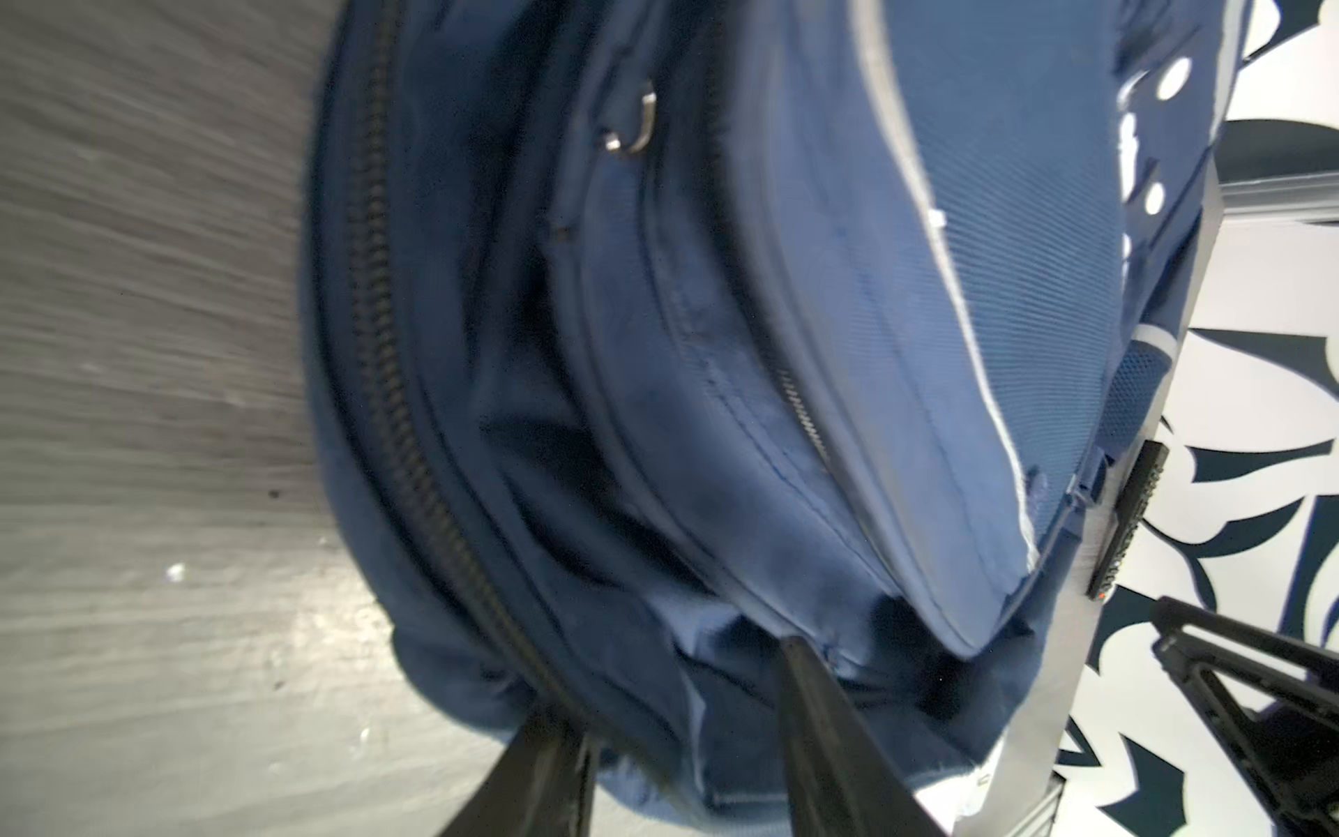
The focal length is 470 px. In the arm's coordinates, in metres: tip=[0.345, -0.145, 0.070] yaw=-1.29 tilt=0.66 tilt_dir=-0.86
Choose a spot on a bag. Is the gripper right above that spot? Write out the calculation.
Bag: at (895, 333)
Spot straight below the gripper: (563, 546)
Error right in the image ≈ 0.051 m
Error up in the image ≈ 0.062 m
Image right, in the arm's axes = (cos(yaw), sin(yaw)) = (cos(-1.29), sin(-1.29)) = (0.277, -0.961)
Image up, in the arm's axes = (-sin(yaw), cos(yaw)) = (0.961, 0.277)
Move = error right · image right + error up · image up = 0.051 · (0.277, -0.961) + 0.062 · (0.961, 0.277) = (0.074, -0.032) m
Goal = tip + move = (0.345, -0.145) + (0.074, -0.032) = (0.419, -0.177) m
Distance to move = √(0.074² + (-0.032)²) = 0.081 m
Lined up (within 0.02 m)? 0.081 ≥ 0.02, so no
